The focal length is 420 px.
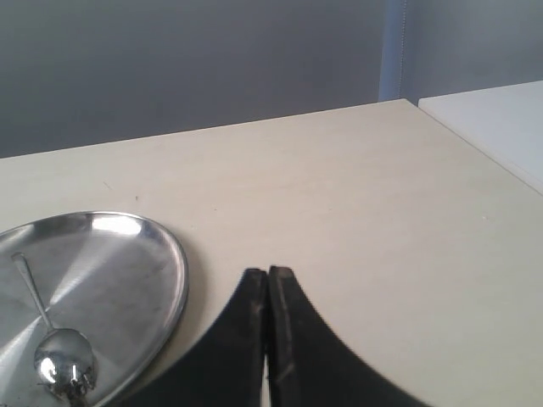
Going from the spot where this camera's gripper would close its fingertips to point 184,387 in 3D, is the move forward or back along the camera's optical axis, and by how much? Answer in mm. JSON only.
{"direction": "back", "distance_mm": 57}

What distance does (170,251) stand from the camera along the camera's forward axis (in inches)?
15.56

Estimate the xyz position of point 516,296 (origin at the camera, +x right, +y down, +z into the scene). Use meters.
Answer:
(0.193, 0.087, 0.332)

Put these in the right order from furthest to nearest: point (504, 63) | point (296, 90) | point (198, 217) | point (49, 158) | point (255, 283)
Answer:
point (296, 90) > point (504, 63) > point (49, 158) > point (198, 217) > point (255, 283)

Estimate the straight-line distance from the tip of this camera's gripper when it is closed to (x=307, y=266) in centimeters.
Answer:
26.8

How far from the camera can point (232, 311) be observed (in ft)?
0.295

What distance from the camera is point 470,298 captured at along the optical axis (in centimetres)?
33.5

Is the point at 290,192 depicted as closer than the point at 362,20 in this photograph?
Yes

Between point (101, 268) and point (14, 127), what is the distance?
60.1 centimetres

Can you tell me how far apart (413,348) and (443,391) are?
3.4 cm

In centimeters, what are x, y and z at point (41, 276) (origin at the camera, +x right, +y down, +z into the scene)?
(-21.9, 8.7, 40.3)

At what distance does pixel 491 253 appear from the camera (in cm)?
37.3

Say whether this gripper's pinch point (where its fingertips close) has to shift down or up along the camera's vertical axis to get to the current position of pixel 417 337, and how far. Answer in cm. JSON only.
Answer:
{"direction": "down", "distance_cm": 8.0}

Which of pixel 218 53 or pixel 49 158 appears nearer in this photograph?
pixel 49 158

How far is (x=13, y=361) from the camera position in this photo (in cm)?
32.3

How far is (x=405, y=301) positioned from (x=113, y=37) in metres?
0.710

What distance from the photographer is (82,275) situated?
1.309 feet

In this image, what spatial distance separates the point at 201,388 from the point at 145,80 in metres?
0.845

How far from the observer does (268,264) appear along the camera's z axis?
0.388 meters

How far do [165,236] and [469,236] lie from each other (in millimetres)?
290

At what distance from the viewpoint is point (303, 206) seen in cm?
46.1

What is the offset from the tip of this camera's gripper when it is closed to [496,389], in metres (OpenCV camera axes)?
(0.146, 0.099, 0.152)

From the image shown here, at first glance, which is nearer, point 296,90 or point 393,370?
point 393,370

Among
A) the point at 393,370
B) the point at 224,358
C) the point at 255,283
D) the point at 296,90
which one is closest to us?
the point at 224,358

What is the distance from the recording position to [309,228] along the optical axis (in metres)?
0.427

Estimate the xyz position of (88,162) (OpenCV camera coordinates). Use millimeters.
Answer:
(-260, -34, 602)

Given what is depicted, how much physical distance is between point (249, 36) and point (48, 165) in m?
0.438
